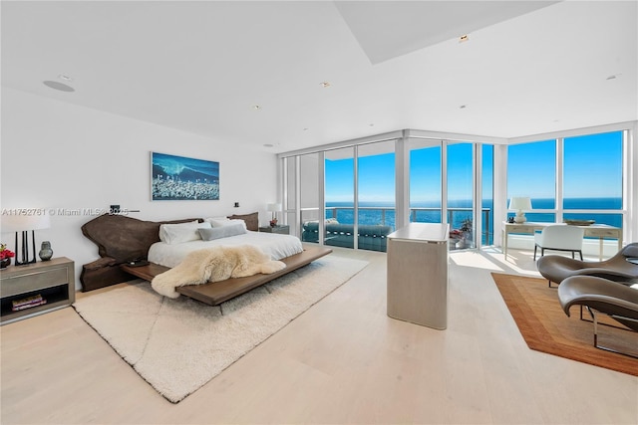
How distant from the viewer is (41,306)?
2.59 metres

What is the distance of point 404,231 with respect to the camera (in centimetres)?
286

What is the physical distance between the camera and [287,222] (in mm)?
6902

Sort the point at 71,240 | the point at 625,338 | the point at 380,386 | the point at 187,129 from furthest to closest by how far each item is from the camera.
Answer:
the point at 187,129 > the point at 71,240 > the point at 625,338 > the point at 380,386

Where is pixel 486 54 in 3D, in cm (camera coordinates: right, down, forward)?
(159, -150, 219)

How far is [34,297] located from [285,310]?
2871mm

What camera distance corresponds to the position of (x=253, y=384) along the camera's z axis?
5.16 feet

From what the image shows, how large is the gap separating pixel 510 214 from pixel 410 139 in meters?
3.46

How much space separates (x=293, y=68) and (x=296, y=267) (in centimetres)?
253

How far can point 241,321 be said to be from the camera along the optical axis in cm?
234

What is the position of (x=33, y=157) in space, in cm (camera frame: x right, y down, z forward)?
(-359, -69, 292)

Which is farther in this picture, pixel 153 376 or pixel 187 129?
pixel 187 129

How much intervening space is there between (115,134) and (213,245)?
2.31 meters

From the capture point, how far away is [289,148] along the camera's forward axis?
20.1 ft

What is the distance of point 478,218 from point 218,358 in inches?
234

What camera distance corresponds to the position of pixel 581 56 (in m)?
2.25

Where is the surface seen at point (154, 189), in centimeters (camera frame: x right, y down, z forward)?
(-291, -40, 410)

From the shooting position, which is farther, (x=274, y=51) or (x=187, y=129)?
(x=187, y=129)

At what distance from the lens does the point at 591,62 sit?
2.36 metres

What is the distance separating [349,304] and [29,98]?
4707mm

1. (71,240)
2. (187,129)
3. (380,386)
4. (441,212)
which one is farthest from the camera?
(441,212)

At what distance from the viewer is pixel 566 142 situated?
5062 mm

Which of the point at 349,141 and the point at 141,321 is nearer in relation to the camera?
the point at 141,321
